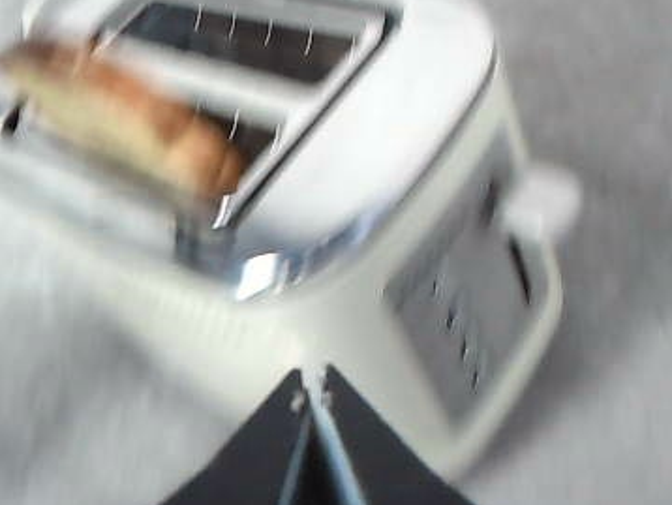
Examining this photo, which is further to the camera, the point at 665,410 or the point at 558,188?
the point at 665,410

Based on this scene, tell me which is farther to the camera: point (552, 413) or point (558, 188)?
point (552, 413)

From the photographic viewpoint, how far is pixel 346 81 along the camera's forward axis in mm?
313

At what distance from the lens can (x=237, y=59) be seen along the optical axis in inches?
13.75

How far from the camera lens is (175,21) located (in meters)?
0.386

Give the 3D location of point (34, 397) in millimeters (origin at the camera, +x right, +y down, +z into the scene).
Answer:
(-187, 90, 525)

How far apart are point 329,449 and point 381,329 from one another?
195 millimetres

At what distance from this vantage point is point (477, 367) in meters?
0.353

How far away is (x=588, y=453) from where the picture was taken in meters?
0.386

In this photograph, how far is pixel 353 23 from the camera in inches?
13.08

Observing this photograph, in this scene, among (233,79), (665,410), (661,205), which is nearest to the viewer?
(233,79)

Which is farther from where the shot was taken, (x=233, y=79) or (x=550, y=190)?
(x=233, y=79)

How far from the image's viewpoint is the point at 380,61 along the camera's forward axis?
0.313 metres

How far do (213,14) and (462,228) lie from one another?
0.514 feet

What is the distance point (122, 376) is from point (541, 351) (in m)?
0.253

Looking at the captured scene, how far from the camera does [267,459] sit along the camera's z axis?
3.87 inches

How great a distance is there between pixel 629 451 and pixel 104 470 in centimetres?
27.6

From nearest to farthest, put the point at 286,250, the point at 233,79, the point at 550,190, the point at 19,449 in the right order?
the point at 286,250 → the point at 550,190 → the point at 233,79 → the point at 19,449

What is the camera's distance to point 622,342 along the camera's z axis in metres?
0.412

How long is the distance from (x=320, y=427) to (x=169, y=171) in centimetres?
21.9

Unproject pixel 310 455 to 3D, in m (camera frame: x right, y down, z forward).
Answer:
(-0.003, 0.026, 0.109)

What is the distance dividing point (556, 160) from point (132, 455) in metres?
0.295

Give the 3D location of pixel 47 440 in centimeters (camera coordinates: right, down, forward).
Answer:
(-17.0, 11.1, 50.1)
